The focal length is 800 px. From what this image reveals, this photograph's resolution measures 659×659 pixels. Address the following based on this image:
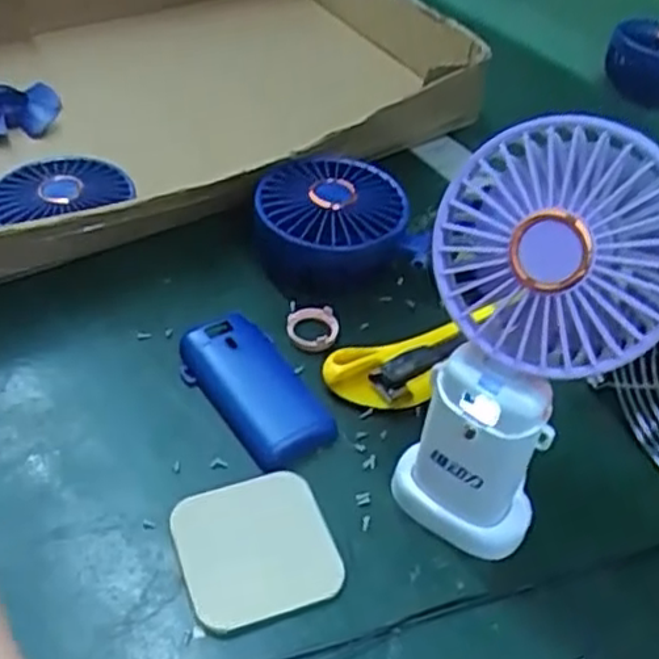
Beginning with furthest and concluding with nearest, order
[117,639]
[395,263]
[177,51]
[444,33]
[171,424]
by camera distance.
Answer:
[177,51] > [444,33] > [395,263] > [171,424] > [117,639]

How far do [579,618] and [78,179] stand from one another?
14.50 inches

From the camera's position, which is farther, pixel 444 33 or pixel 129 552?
pixel 444 33

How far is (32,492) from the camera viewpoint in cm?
36.0

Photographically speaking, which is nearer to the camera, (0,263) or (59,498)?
(59,498)

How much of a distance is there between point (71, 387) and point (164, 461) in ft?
0.22

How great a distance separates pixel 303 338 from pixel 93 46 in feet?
1.29

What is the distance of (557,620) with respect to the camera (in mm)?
338

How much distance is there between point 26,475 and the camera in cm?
36.6

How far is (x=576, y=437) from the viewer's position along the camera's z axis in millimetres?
416

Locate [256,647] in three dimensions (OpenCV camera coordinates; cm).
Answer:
(-2.9, 12.7, 31.8)

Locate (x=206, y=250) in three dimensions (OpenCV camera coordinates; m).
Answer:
(-0.074, -0.048, 0.475)

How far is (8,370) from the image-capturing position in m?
0.41

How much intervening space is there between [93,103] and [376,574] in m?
0.58

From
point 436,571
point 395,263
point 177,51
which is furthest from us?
point 177,51

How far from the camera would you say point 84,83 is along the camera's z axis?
725mm

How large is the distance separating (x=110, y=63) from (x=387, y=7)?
255mm

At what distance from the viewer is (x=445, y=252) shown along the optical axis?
30.0cm

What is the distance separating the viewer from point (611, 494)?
1.284 feet

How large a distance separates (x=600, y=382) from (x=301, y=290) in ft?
0.56

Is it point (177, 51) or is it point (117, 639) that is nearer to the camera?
point (117, 639)

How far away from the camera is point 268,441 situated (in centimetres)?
37.8

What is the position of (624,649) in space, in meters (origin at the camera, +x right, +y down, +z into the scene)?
(0.122, 0.132, 0.331)
